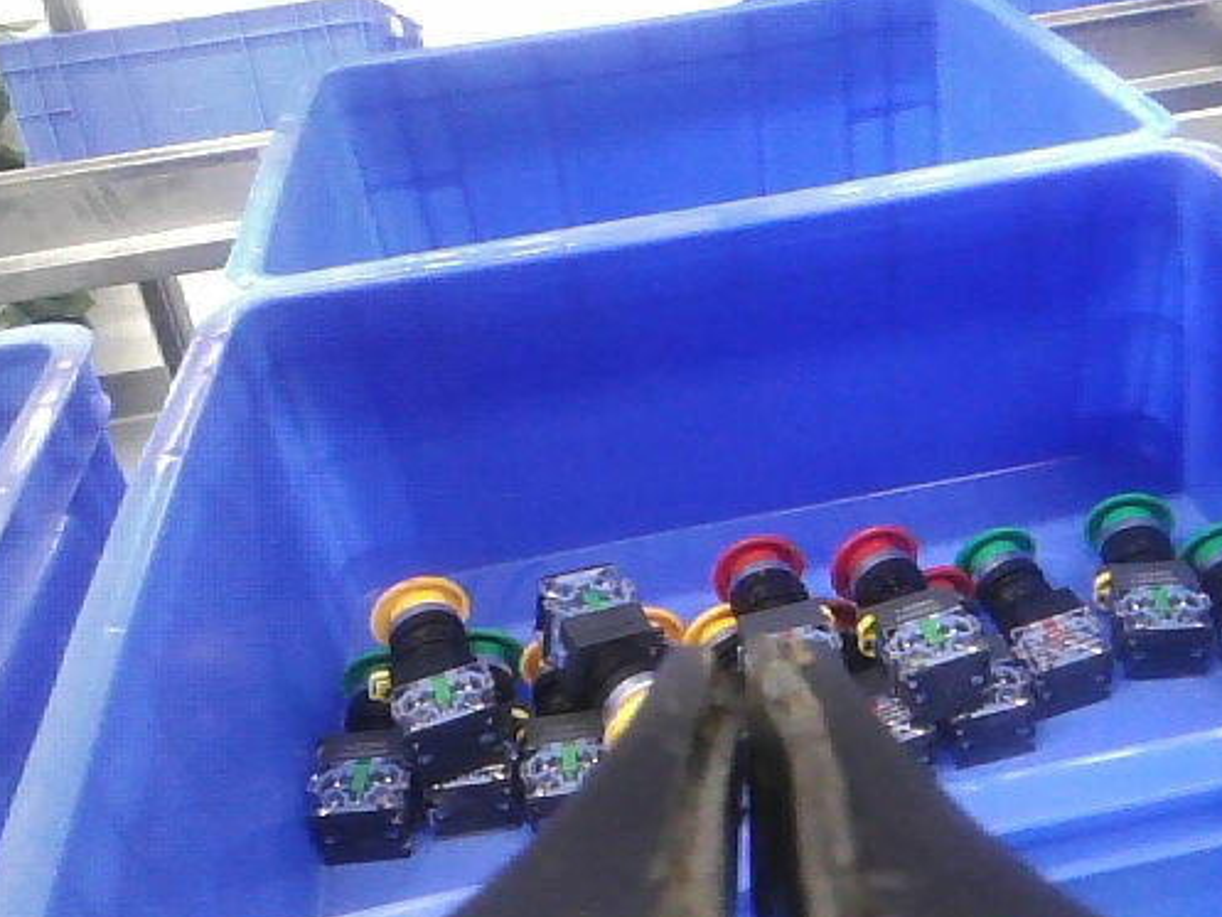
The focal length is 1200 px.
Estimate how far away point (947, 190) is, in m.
0.515
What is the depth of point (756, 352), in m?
0.540
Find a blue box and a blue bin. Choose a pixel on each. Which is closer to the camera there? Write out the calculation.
Blue box: at (94, 94), depth ≈ 141.1 cm
Blue bin: at (429, 151), depth ≈ 79.1 cm
Compare the depths: 79.1 < 141.1
Closer: blue bin
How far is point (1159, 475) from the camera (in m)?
0.587
